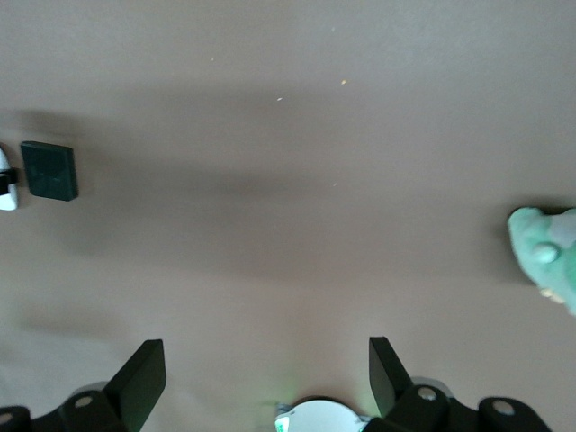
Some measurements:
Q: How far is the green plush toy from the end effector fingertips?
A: It's 15.6 inches.
